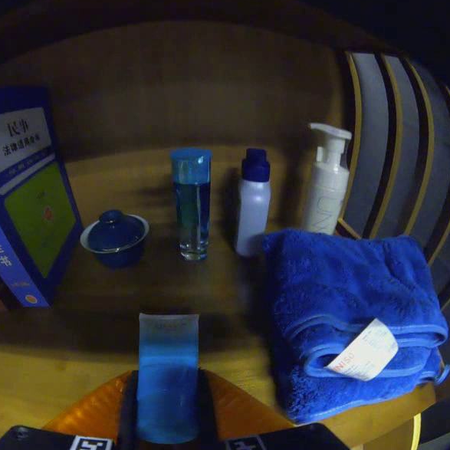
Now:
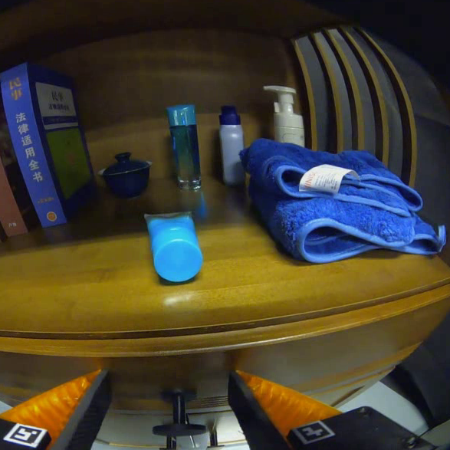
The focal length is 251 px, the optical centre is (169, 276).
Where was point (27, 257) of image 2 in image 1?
[14, 366]
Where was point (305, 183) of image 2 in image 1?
[335, 366]
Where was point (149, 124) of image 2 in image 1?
[148, 156]
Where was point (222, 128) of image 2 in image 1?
[244, 183]
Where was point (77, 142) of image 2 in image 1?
[55, 184]
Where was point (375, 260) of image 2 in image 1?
[368, 410]
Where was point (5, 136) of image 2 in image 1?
out of view
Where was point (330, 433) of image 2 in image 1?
on the gripper
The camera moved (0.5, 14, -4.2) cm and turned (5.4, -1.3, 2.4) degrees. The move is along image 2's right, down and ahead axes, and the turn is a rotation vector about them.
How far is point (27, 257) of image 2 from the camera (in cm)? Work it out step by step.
In image 1: (14, 366)
Lens distortion: too large to triangulate
Depth by eye ~ 22.1 cm
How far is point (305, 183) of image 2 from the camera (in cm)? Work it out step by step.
In image 1: (335, 366)
Lens distortion: too large to triangulate
Depth by eye ~ 14.5 cm
